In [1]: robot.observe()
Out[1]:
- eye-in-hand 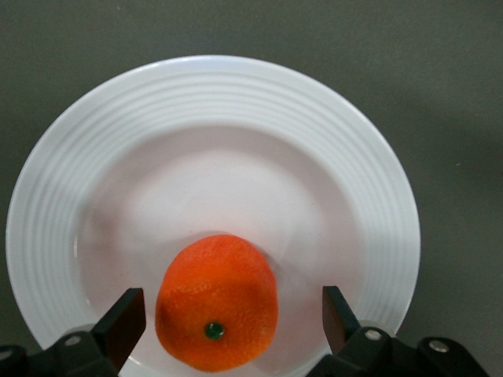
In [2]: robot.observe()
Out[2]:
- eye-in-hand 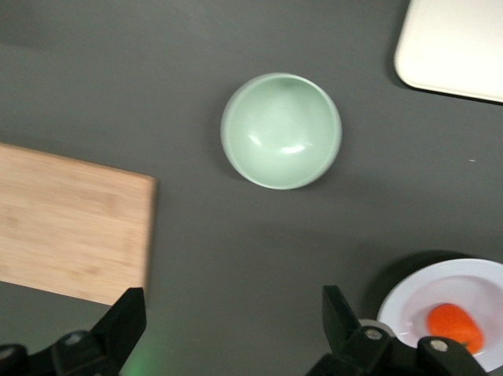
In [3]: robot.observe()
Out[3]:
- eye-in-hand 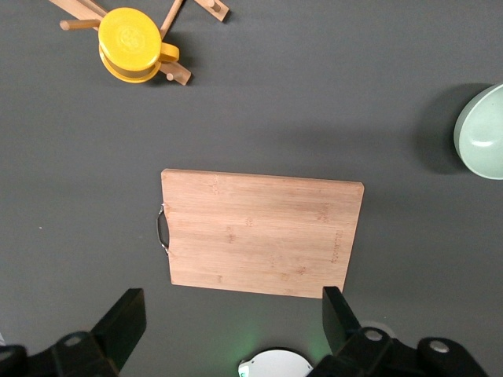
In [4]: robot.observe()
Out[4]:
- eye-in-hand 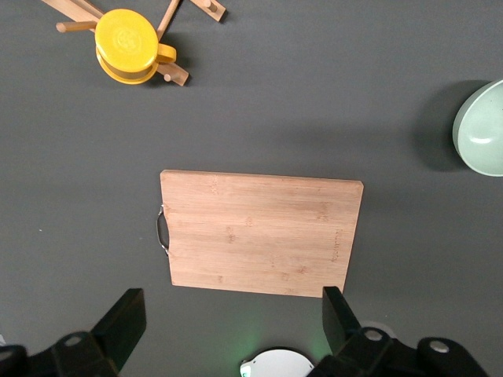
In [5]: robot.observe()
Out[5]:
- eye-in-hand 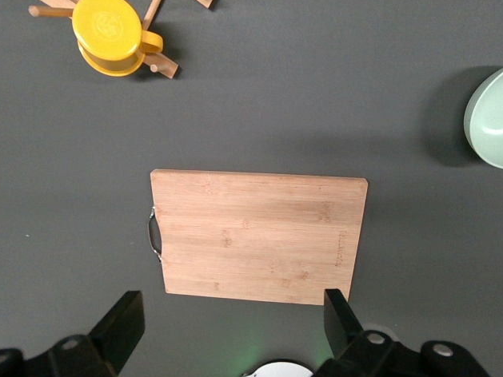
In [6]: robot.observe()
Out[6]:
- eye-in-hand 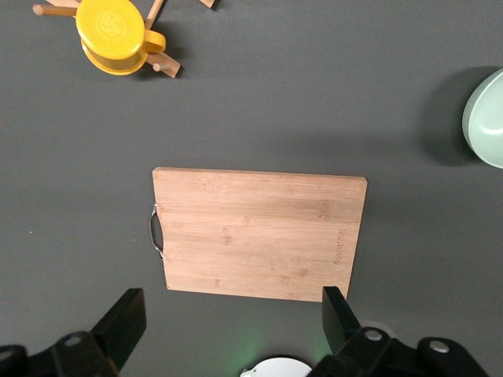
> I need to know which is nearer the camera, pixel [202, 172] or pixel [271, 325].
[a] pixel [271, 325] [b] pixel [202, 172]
[b] pixel [202, 172]
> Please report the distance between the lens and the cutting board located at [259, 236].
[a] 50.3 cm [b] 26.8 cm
[a] 50.3 cm
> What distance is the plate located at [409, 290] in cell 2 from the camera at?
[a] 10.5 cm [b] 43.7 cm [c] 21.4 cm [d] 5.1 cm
[b] 43.7 cm
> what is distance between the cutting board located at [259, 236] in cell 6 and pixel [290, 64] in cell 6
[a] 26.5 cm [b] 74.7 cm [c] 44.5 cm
[a] 26.5 cm
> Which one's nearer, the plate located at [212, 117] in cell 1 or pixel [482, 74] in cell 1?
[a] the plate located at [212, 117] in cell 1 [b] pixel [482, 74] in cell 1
[a] the plate located at [212, 117] in cell 1
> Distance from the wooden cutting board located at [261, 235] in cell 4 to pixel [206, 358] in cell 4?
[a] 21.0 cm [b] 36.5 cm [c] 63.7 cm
[b] 36.5 cm
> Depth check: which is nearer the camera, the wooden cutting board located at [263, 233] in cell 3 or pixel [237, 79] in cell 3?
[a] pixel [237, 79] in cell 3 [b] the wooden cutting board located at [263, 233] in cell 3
[a] pixel [237, 79] in cell 3
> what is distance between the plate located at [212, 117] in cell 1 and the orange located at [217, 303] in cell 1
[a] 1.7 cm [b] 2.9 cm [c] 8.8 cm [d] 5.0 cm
[c] 8.8 cm
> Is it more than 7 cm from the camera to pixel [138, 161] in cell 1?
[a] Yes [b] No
[a] Yes
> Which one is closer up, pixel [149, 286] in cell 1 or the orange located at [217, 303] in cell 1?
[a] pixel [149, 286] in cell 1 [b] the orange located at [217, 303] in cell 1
[b] the orange located at [217, 303] in cell 1
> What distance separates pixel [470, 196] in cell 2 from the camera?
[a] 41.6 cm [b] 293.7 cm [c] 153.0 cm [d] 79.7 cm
[a] 41.6 cm
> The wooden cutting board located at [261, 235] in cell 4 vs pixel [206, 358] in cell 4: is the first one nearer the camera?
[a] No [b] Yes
[b] Yes
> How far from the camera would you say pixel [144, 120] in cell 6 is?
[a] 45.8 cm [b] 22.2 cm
[a] 45.8 cm
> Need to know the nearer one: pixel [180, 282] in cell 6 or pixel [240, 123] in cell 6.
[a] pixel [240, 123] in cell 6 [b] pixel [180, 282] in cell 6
[a] pixel [240, 123] in cell 6
